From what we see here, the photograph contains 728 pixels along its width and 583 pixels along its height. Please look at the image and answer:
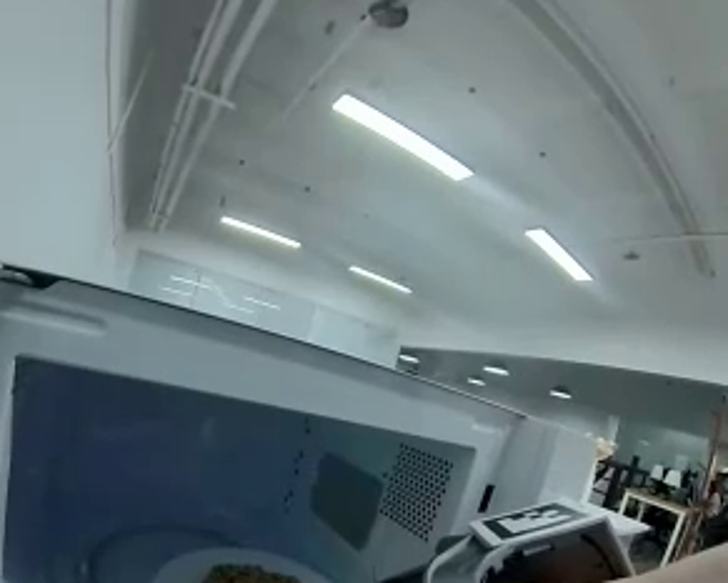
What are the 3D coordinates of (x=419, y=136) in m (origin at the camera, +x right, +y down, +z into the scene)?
(0.410, -1.097, 2.832)

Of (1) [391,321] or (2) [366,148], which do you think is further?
(1) [391,321]

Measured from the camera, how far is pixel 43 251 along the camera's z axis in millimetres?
1226

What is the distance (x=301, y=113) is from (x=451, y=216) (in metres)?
2.355

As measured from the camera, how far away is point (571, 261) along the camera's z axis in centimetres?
408.7

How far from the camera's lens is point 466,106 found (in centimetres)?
353.8

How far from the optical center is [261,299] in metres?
5.818

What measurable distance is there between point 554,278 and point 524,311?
110.1cm

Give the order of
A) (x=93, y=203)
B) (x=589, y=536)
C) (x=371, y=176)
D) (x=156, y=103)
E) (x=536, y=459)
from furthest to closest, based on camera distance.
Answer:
(x=371, y=176) → (x=156, y=103) → (x=93, y=203) → (x=536, y=459) → (x=589, y=536)

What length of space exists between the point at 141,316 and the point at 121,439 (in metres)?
0.264

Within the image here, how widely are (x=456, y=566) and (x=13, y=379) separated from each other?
0.215m

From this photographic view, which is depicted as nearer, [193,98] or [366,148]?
[193,98]

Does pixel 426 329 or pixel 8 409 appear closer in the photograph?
pixel 8 409

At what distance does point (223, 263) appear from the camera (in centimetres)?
560.3

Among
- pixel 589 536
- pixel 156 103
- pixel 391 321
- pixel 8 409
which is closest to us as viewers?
pixel 8 409

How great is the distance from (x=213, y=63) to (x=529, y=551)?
2738 millimetres

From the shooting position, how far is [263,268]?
5.895 metres

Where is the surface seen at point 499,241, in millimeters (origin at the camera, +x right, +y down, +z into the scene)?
(1873, -730, 5596)

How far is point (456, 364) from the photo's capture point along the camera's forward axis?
7.038 m

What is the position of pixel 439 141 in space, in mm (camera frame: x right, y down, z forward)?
(785, -1522, 4067)

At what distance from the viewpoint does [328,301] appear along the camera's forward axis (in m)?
6.374

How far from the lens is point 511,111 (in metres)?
3.450

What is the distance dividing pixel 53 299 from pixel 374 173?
4.864m
